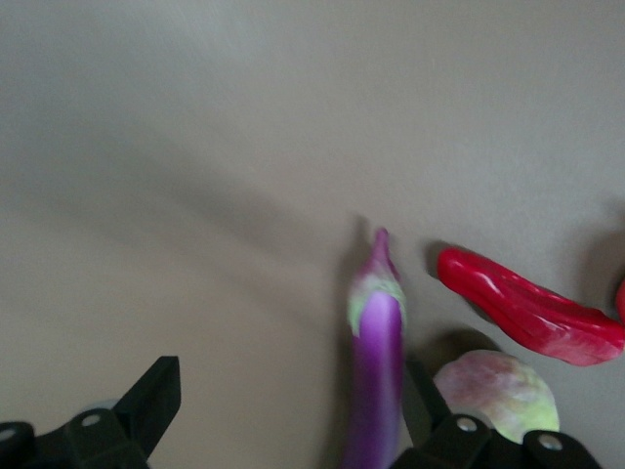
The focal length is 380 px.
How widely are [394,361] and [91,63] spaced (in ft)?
0.931

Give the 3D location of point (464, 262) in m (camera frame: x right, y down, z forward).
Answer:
(0.098, 0.016, 0.250)

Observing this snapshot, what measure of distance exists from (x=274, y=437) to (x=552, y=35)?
355mm

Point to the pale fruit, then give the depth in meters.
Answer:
[494,390], 0.237 meters

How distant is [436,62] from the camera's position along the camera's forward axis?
239 mm

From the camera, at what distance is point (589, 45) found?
23.3 cm

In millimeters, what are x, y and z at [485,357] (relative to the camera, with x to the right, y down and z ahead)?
(117, 82, 260)

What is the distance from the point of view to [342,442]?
1.034 ft

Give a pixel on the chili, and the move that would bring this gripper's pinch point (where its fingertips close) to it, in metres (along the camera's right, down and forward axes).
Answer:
(527,313), offset (0.145, -0.015, 0.075)

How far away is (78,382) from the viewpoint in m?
0.313

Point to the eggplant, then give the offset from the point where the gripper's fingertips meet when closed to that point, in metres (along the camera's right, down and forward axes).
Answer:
(376, 390), offset (0.052, 0.043, 0.097)

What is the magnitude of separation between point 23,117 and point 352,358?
0.293 meters

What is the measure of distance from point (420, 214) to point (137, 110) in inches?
8.15

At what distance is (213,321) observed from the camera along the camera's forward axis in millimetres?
293

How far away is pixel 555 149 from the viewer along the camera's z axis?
24.9 cm

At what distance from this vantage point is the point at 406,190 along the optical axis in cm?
26.0

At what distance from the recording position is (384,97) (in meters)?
0.246

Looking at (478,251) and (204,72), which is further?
(478,251)

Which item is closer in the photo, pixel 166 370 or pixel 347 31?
pixel 166 370

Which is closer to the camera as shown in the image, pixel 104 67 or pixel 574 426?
pixel 104 67
